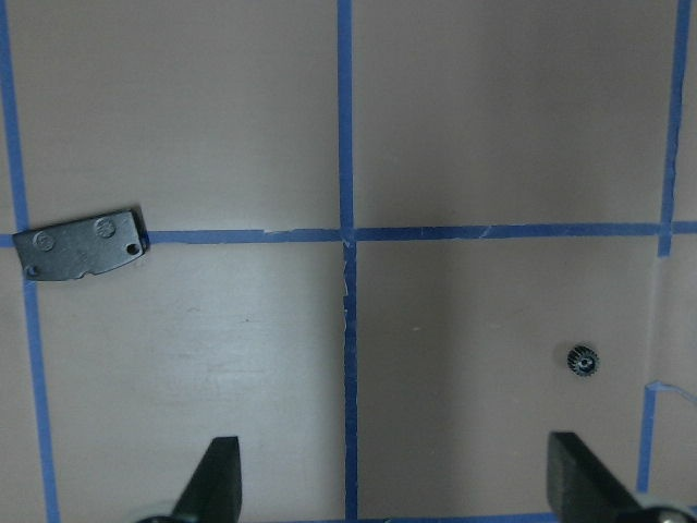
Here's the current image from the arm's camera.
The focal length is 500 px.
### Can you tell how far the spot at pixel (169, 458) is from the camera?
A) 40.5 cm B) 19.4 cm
A

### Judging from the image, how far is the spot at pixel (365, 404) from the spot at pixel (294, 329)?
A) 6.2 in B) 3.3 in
B

